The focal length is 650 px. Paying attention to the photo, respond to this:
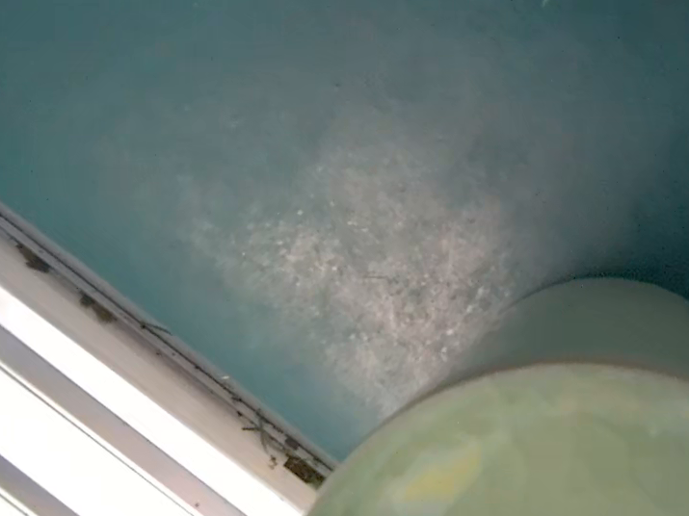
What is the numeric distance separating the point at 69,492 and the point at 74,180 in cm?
7.7

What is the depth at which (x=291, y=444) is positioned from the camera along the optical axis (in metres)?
0.18

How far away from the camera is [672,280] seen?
0.458 feet

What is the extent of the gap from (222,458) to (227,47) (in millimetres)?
96

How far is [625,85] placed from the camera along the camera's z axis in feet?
0.46

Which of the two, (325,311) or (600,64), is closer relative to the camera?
(600,64)

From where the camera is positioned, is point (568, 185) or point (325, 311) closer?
point (568, 185)

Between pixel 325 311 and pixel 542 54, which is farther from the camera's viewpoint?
pixel 325 311

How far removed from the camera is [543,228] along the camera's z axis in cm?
15.1

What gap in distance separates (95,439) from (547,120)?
0.14 m

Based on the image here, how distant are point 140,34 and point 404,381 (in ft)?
0.33

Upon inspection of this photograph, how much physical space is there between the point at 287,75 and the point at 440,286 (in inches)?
2.36

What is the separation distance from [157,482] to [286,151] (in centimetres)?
8.8

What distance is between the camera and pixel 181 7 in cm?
18.0

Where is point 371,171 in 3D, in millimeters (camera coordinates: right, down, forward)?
(8, -20, 166)

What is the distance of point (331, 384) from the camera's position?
176 millimetres

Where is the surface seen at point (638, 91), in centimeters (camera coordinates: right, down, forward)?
(6.7, -3.7, 13.9)

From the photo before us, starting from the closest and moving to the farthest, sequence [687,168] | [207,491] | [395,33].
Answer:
[687,168] < [395,33] < [207,491]

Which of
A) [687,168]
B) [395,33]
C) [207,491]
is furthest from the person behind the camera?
[207,491]

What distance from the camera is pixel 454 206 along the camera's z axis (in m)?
0.16

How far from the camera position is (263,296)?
0.18 metres

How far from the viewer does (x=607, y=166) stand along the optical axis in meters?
0.14

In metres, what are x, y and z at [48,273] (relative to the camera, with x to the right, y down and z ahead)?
(-0.071, 0.004, 0.201)
